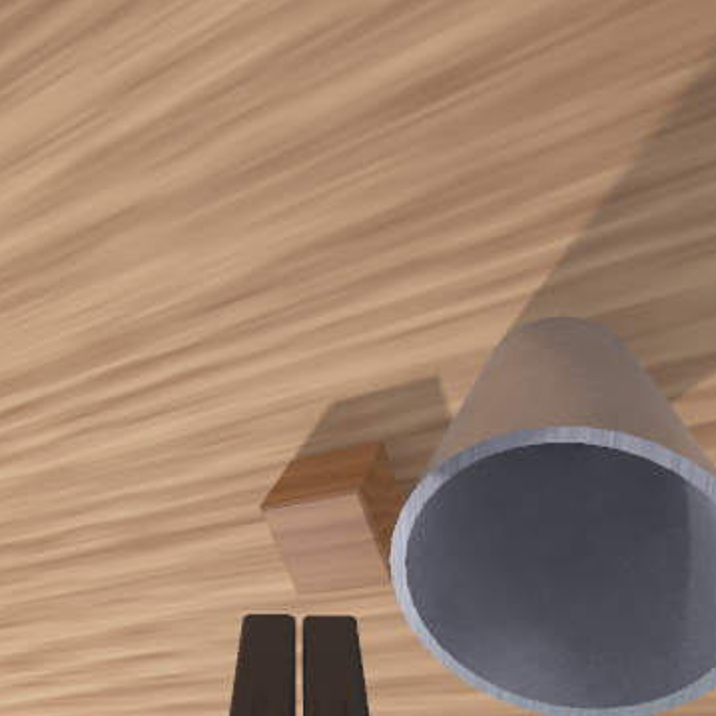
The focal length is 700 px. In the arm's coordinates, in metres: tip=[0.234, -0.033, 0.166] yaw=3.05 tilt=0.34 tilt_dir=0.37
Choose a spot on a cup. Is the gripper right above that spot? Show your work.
Cup: pixel (579, 537)
Going straight down, the gripper lands at: (417, 377)
Error right in the image ~ 0.051 m
Error up in the image ~ -0.021 m
Image right, in the arm's axes = (cos(yaw), sin(yaw)) = (cos(3.05), sin(3.05)) = (-0.996, 0.091)
Image up, in the arm's axes = (-sin(yaw), cos(yaw)) = (-0.091, -0.996)
Move = error right * image right + error up * image up = 0.051 * (-0.996, 0.091) + (-0.021) * (-0.091, -0.996) = (-0.049, 0.026) m
Goal = tip + move = (0.234, -0.033) + (-0.049, 0.026) = (0.185, -0.007) m
Distance to move = sqrt((-0.049)**2 + 0.026**2) = 0.055 m
Lined up (within 0.02 m)? 0.055 >= 0.02, so no
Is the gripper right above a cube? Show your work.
Cube: pixel (336, 519)
Going straight down, the gripper lands at: (417, 377)
Error right in the image ~ -0.017 m
Error up in the image ~ -0.037 m
Image right, in the arm's axes = (cos(yaw), sin(yaw)) = (cos(3.05), sin(3.05)) = (-0.996, 0.091)
Image up, in the arm's axes = (-sin(yaw), cos(yaw)) = (-0.091, -0.996)
Move = error right * image right + error up * image up = -0.017 * (-0.996, 0.091) + (-0.037) * (-0.091, -0.996) = (0.020, 0.035) m
Goal = tip + move = (0.234, -0.033) + (0.020, 0.035) = (0.254, 0.002) m
Distance to move = sqrt(0.020**2 + 0.035**2) = 0.040 m
Lined up (within 0.02 m)? 0.040 >= 0.02, so no
